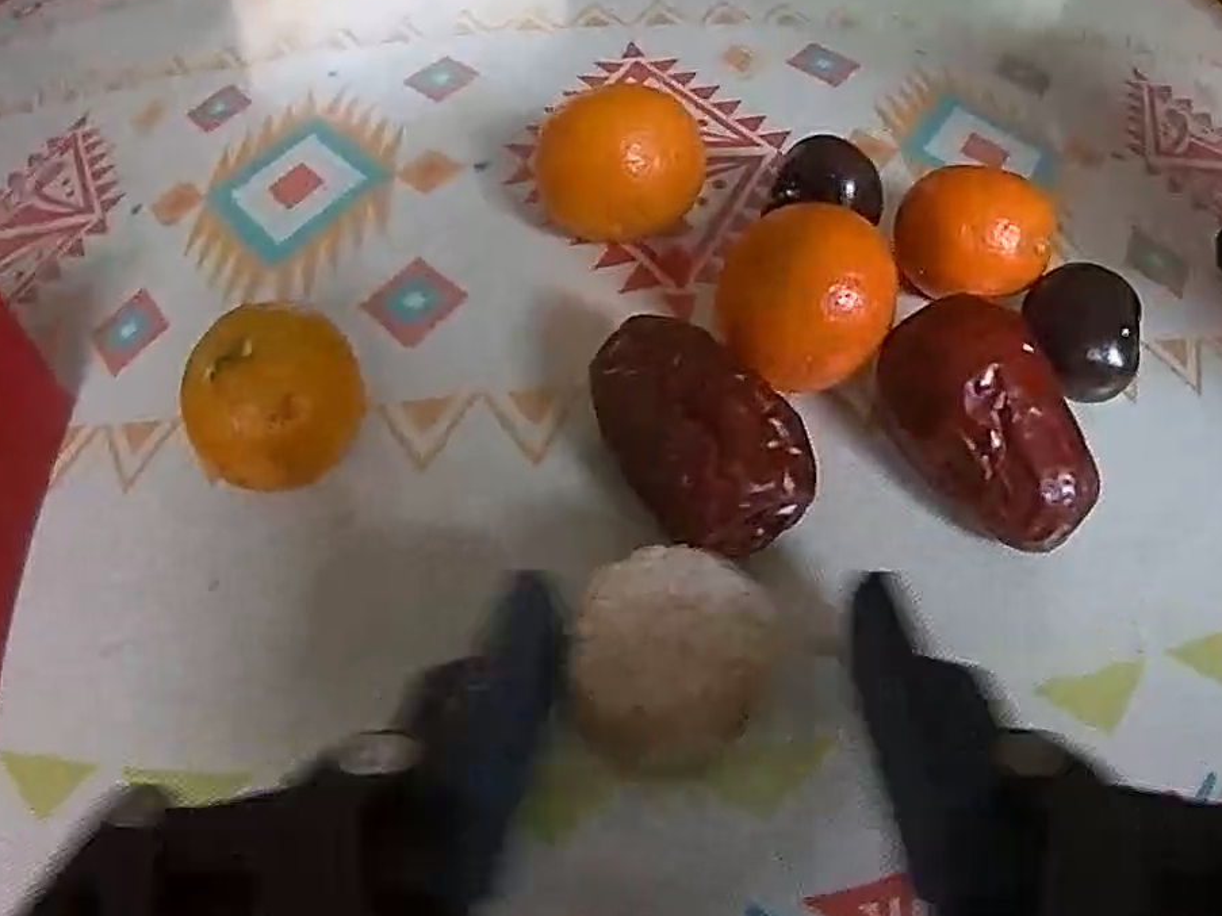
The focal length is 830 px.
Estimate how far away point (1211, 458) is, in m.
0.158
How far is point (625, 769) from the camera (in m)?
0.114
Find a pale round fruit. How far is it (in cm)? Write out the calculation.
Pixel: (670, 658)
Edges: (572, 627), (763, 691)
Size in the image = √((763 − 572)² + (691 − 627)²) = 201 px
Physical size ≈ 2.8 cm
Distance from the camera = focal length × physical size / size in the image = 830 × 2.8 / 201 = 11.6 cm
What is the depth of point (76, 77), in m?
0.222
